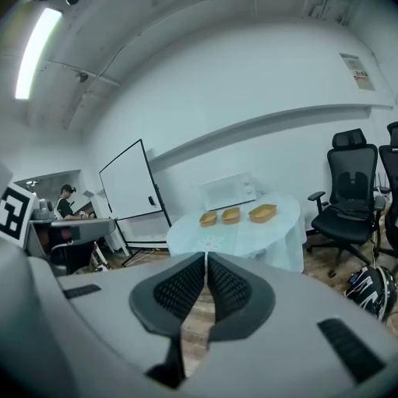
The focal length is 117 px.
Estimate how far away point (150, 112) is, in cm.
123.4
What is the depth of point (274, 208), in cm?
60.3
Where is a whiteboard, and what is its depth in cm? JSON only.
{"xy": [128, 183], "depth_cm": 141.3}
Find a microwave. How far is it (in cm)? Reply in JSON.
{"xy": [227, 192], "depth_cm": 96.9}
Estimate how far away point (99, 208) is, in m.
2.216
